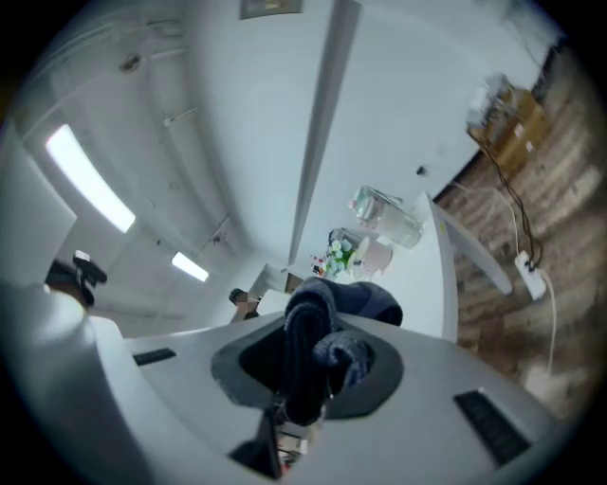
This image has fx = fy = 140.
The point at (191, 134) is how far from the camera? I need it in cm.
In this image, the depth of the point at (191, 134) is roughly 136.9 cm.
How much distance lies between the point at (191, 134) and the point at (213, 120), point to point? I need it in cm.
The distance of the point at (191, 134) from the point at (213, 120) is about 45.8 cm.
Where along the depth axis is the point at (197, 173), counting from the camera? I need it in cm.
The estimated depth of the point at (197, 173) from the camera is 182.9 cm.
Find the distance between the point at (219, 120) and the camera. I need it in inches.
In this image, the depth of the point at (219, 120) is roughly 49.5 in.
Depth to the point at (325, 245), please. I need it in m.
Measured from the camera, the point at (325, 245) is 2.703 m away.
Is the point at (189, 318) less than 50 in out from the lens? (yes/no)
no
